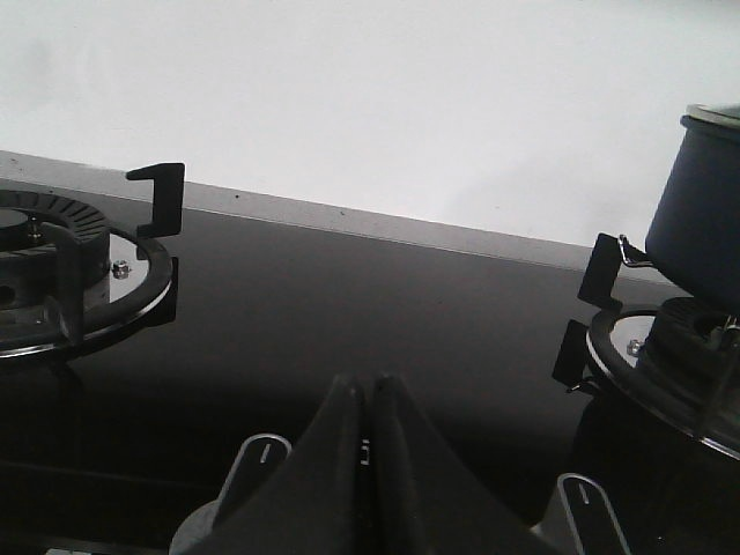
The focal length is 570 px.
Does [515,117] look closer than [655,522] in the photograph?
No

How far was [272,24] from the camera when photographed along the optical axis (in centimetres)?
50.8

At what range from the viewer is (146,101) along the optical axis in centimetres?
53.2

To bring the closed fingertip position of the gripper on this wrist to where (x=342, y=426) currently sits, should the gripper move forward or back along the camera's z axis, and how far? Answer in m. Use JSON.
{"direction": "back", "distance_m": 0.027}

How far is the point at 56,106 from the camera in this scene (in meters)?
0.534

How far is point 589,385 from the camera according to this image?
1.062ft

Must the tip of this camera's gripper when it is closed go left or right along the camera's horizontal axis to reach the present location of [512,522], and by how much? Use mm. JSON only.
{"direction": "right", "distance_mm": 17}

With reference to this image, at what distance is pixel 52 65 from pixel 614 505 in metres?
0.552

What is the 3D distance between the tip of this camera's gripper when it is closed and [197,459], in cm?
13.4

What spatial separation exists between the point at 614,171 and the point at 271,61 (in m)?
0.346

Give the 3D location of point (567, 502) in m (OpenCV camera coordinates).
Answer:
(0.039, 0.049, 0.114)

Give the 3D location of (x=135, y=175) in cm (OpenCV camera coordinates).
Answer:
(-14.5, -4.9, 35.4)

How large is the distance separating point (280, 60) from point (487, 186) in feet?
0.759

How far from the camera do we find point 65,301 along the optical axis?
0.257m

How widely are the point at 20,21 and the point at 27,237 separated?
30.2 centimetres

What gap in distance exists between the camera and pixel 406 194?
57.1cm

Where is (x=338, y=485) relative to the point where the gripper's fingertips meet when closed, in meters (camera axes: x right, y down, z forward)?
(-0.004, -0.004, -0.043)

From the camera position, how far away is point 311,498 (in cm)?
7.0

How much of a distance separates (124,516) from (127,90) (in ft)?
1.425

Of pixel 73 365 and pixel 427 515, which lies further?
pixel 73 365

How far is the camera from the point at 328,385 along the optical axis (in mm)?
285

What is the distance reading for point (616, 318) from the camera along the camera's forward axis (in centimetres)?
38.6

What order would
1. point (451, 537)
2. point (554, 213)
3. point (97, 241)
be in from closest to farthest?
point (451, 537), point (97, 241), point (554, 213)

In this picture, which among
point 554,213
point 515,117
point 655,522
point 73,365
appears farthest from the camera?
point 554,213

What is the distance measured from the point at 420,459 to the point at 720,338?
29.8cm

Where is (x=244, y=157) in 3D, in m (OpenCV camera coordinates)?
(-0.123, -0.094, 0.554)

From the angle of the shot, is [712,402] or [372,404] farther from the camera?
[712,402]
